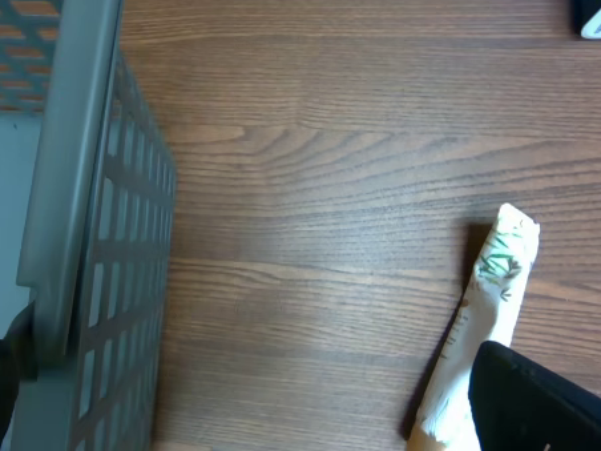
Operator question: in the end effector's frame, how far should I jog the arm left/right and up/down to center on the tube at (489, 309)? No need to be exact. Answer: right 20 cm, down 14 cm
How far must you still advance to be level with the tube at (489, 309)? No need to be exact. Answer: 19 cm
